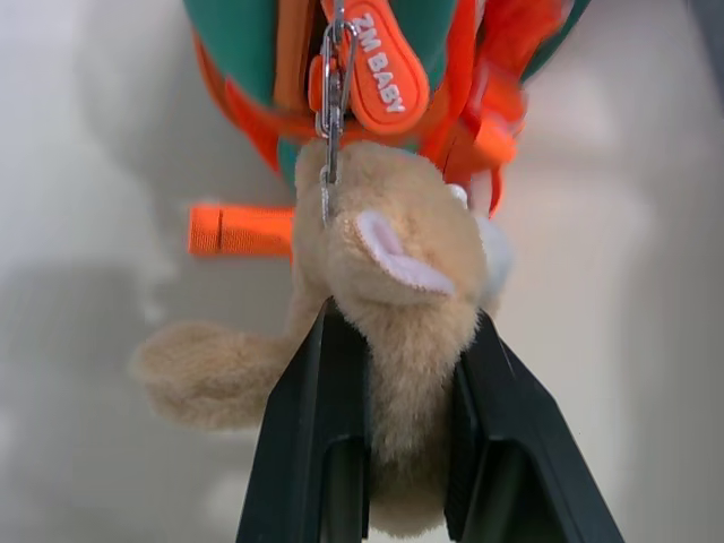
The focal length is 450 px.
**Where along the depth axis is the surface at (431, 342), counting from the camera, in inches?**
2.5 in

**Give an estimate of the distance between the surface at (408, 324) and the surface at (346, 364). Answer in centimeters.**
1.1 cm

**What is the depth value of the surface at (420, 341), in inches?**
2.5 in

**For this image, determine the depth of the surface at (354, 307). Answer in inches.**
2.7 in

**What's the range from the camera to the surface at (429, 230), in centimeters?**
6.9 cm

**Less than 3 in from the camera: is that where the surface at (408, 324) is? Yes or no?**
yes

